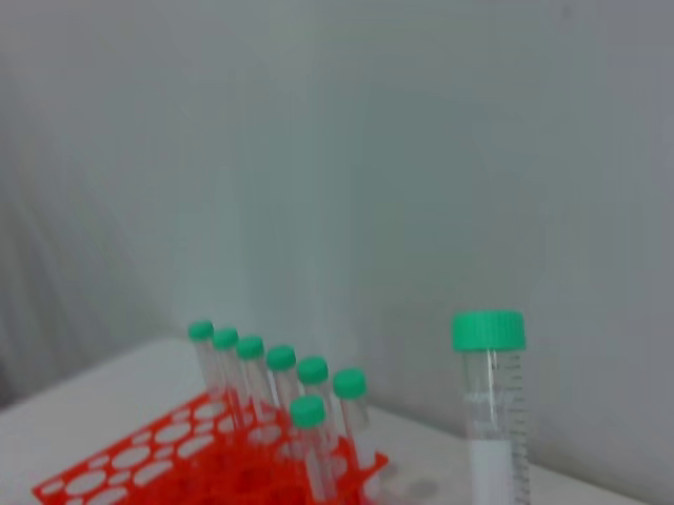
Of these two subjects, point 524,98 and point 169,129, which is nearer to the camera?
point 524,98

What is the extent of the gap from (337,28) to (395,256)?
193 millimetres

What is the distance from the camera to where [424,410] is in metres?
0.60

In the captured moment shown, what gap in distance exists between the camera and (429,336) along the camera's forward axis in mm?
566

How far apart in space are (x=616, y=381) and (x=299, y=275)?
314 mm

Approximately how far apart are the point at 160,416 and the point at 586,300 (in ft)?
1.56

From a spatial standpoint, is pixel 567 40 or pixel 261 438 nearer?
pixel 567 40

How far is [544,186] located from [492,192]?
4.1cm

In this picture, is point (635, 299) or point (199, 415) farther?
point (199, 415)

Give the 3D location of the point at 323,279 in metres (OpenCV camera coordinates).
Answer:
(-0.020, 0.025, 0.629)

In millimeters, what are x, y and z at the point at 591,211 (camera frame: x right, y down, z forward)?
(164, -28, 427)

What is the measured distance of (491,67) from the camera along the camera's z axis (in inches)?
17.08

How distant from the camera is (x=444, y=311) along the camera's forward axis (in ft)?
1.78

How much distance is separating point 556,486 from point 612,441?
57mm

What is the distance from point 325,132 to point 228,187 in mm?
165

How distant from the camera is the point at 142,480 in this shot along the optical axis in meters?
0.57

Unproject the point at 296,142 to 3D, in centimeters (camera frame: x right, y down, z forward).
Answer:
(-4.4, -10.2, 58.1)

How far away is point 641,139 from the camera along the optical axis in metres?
0.39

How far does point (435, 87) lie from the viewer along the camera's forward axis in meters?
0.47

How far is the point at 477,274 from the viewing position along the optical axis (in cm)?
50.7

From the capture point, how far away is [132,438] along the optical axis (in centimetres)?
59.7
